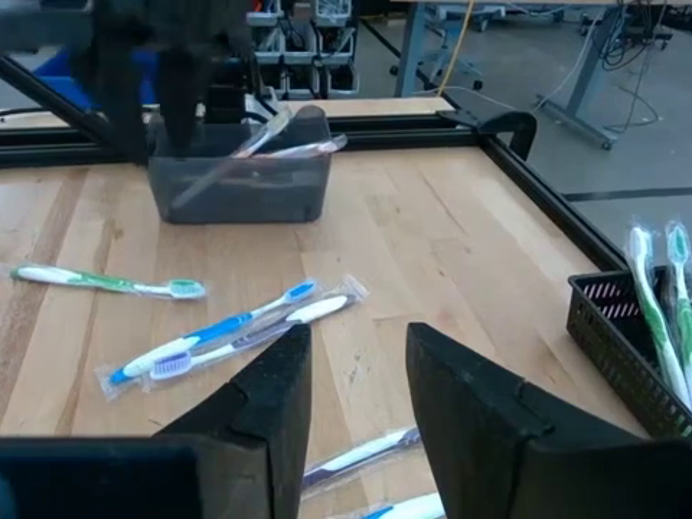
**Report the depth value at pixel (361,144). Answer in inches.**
The camera is separated from pixel (361,144) by 25.9 in.

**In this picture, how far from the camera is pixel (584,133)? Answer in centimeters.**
Measured from the camera, pixel (584,133) is 293.8 cm away.

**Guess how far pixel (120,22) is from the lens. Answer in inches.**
The depth of pixel (120,22) is 10.9 in.

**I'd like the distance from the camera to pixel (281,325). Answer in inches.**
The estimated depth of pixel (281,325) from the camera is 15.4 in.

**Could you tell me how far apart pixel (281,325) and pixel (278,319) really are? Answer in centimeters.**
The real-world distance between pixel (281,325) and pixel (278,319) is approximately 0.8 cm.

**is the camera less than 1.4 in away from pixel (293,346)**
no

